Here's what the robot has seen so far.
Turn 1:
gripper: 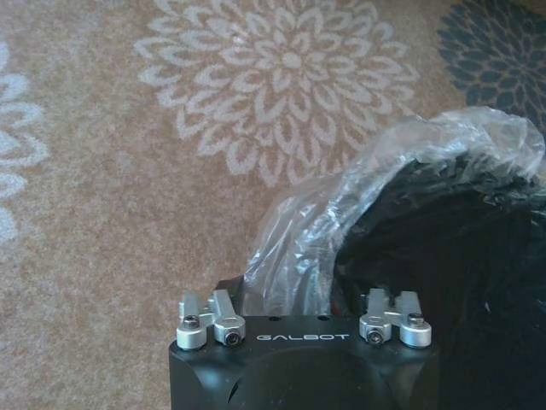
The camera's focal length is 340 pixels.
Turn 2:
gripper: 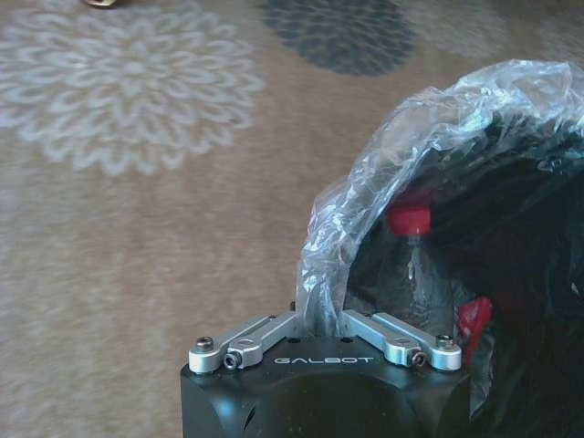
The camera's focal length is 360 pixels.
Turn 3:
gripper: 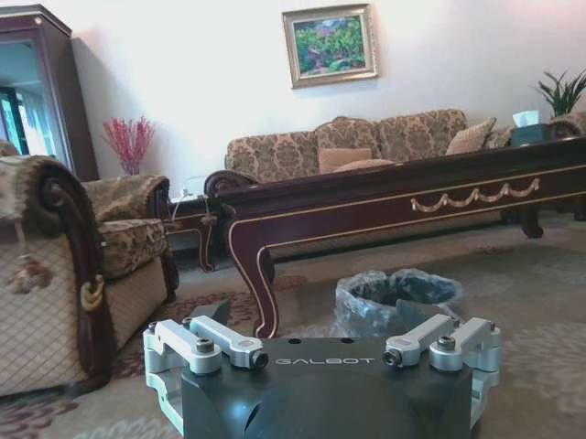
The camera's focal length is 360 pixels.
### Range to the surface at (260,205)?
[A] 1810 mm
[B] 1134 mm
B

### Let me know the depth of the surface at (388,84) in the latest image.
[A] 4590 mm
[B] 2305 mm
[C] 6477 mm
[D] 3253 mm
D

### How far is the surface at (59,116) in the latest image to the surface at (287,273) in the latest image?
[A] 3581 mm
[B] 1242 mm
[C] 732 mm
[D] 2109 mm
D

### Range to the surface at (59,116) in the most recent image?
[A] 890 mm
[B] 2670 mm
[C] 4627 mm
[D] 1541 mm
B

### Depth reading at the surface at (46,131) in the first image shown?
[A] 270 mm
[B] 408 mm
B

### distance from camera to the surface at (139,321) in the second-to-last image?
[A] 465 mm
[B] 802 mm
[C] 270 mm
A

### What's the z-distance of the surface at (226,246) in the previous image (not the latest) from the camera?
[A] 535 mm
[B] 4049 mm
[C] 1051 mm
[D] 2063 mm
A

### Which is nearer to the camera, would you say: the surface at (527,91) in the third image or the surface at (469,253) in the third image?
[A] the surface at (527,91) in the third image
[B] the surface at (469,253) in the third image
B

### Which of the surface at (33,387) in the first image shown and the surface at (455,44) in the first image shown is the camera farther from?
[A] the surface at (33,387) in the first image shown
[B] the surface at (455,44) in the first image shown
B

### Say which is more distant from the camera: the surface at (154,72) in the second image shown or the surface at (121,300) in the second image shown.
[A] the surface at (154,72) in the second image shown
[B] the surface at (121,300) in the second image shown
A

